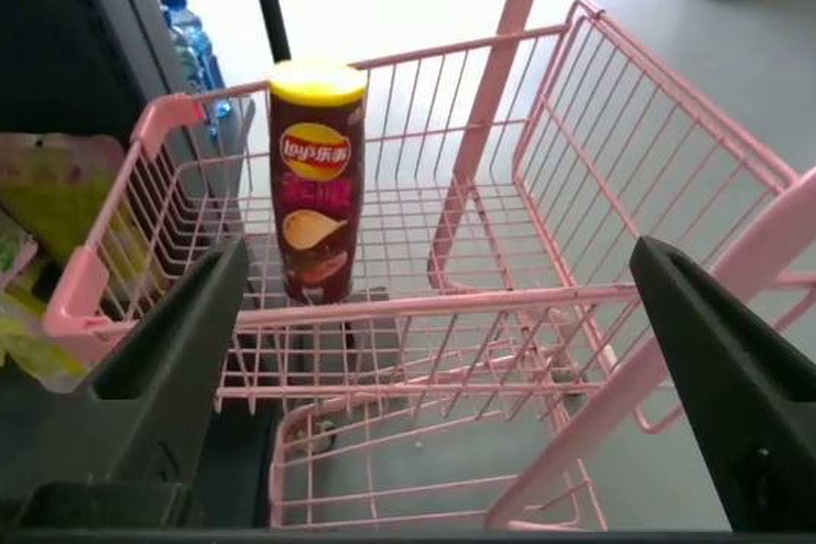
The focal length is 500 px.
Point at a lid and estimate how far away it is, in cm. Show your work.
Location: (312, 82)
Edges: (267, 81), (365, 85)
Size in pixels = √((365 − 267)² + (85 − 81)²) = 98 px
Real size ≈ 6.3 cm
Depth = focal length × real size ÷ size in pixels = 500 × 6.3 ÷ 98 = 32.1 cm
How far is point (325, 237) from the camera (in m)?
0.39
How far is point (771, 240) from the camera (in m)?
0.22
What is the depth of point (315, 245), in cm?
39.7
